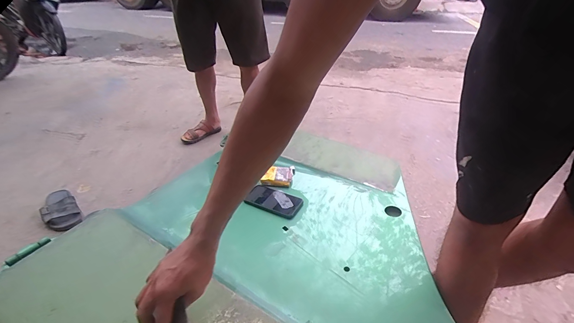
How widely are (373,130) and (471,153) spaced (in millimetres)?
1243

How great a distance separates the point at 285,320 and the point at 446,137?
5.004 ft

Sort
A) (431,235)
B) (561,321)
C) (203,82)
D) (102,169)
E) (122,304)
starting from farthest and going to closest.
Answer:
(203,82)
(102,169)
(431,235)
(561,321)
(122,304)

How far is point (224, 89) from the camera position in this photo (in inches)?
88.92

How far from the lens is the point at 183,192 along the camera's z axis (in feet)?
2.572

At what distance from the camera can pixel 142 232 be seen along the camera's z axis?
650 mm

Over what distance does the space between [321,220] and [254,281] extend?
220 millimetres

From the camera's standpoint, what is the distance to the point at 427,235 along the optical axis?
1035 mm

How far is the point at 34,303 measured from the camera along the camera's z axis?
0.506m

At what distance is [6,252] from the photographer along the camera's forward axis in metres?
0.920

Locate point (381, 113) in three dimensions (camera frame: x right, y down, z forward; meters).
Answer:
(0.635, -0.320, 1.939)

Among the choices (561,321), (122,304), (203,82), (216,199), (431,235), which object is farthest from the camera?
(203,82)

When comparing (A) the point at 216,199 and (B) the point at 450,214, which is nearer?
(A) the point at 216,199

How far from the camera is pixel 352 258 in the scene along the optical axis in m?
0.600

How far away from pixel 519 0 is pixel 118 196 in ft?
4.347

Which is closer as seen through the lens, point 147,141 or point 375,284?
point 375,284

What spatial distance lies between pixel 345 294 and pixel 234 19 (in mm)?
1171

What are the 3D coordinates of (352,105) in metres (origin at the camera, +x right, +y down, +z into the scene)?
(0.469, -0.401, 2.057)

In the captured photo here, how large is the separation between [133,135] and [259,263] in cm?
130.6

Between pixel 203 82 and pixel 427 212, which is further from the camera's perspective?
pixel 203 82

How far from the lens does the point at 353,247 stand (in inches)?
24.56

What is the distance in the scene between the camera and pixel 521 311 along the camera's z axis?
2.598 ft

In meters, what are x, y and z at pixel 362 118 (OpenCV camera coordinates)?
(0.487, -0.281, 1.874)
